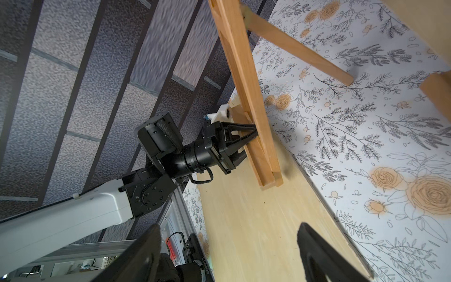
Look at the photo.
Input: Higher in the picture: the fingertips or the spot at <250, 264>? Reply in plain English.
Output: In the picture, the fingertips appear higher than the spot at <250, 264>.
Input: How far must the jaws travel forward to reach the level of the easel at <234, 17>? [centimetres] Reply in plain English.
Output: In the gripper's forward direction, the gap from the tips to the easel at <234, 17> measures 10.0 centimetres.
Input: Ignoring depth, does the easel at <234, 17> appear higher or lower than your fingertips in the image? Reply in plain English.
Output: The easel at <234, 17> is higher in the image.
